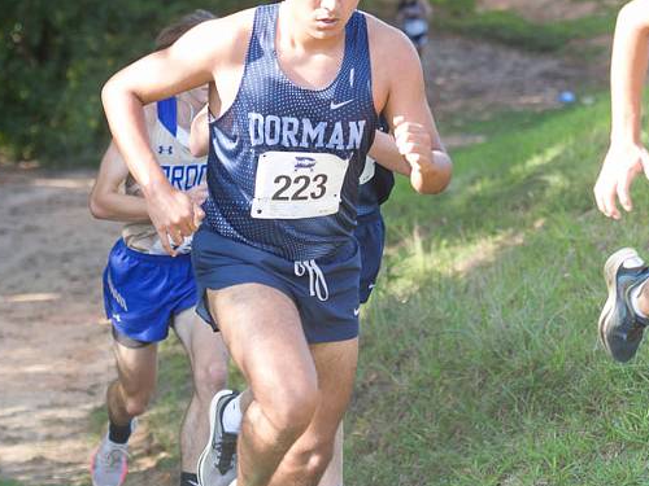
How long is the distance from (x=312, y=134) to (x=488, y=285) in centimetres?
402

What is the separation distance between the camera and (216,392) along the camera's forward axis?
6859 mm

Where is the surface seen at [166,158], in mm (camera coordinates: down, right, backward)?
(-340, -637, -6923)

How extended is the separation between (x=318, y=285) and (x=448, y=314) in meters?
3.42

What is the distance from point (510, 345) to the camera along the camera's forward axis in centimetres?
773

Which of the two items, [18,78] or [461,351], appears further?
[18,78]

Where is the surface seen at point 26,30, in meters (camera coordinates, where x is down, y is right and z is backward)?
(-2.49, -3.49, -19.97)

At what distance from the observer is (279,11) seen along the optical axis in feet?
16.4

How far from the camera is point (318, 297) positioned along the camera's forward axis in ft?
16.6

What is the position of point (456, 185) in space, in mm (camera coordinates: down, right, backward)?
(-430, 991, -12931)

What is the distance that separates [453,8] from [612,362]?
23446 mm

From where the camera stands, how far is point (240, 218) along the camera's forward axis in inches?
196

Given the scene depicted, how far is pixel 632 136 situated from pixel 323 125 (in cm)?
97

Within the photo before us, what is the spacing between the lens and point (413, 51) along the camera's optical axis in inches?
200

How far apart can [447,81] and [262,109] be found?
65.2 feet

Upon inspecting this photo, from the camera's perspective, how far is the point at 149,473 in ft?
28.5

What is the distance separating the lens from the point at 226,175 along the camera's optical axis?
499 centimetres

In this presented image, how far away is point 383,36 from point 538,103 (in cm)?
1742

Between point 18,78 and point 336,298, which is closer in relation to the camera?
point 336,298

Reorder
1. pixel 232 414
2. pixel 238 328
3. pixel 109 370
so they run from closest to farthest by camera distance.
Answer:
pixel 238 328 → pixel 232 414 → pixel 109 370

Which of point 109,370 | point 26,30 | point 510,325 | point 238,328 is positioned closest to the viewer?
point 238,328

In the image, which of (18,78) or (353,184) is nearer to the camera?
(353,184)

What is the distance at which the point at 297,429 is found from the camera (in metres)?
4.79
